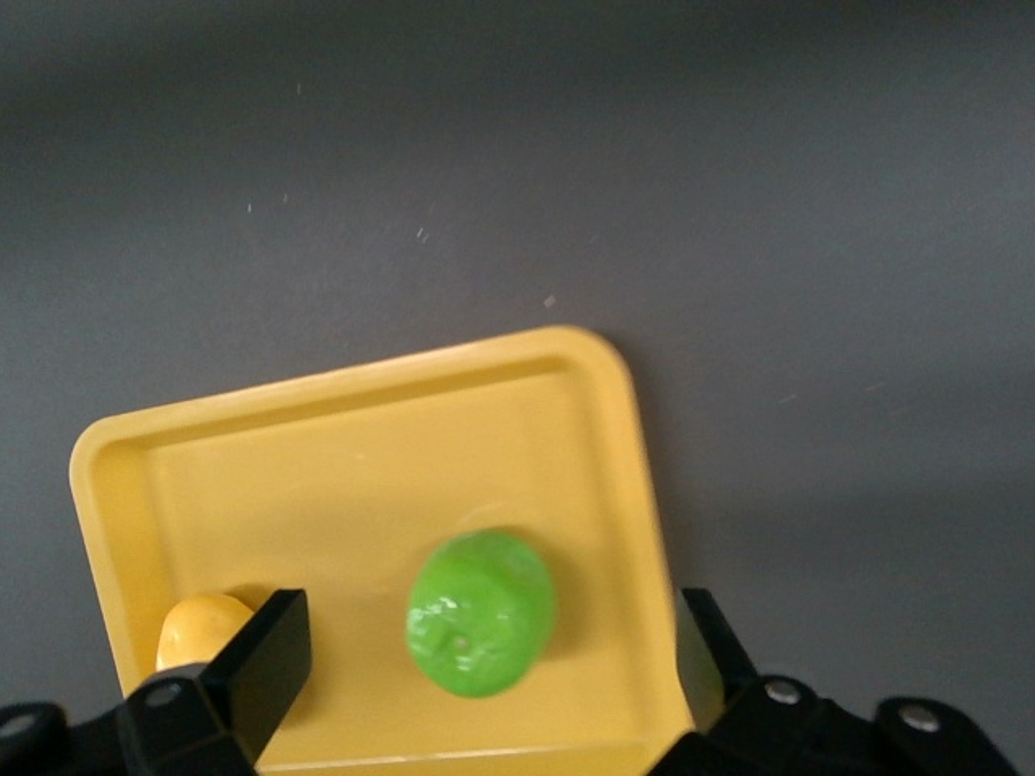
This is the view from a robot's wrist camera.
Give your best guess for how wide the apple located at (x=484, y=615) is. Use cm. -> Approximately 6.7 cm
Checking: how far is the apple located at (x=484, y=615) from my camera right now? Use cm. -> Approximately 27.7 cm
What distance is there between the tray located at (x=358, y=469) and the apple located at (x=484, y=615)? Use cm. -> Approximately 11.9 cm
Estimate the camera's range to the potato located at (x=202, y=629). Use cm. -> Approximately 31.8 cm
